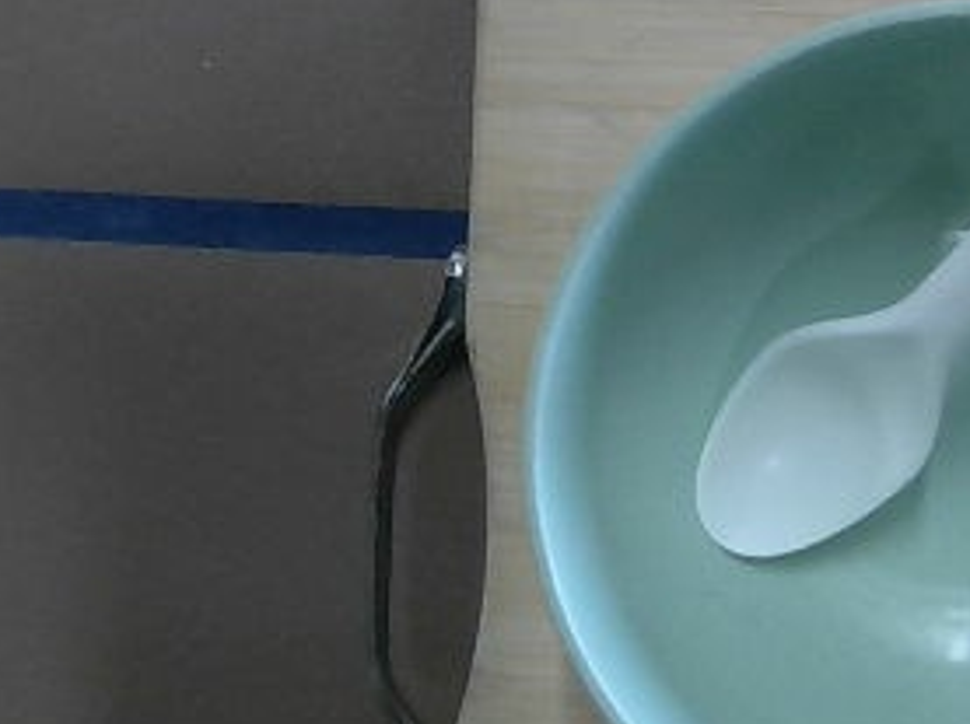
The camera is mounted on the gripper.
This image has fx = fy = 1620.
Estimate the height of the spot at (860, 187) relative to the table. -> approximately 4.9 centimetres
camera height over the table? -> approximately 33.0 centimetres
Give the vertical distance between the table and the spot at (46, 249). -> approximately 0.0 centimetres
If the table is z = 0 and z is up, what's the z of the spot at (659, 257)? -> approximately 6.8 centimetres
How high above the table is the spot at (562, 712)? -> approximately 1.5 centimetres
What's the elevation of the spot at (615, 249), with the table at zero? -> approximately 7.8 centimetres
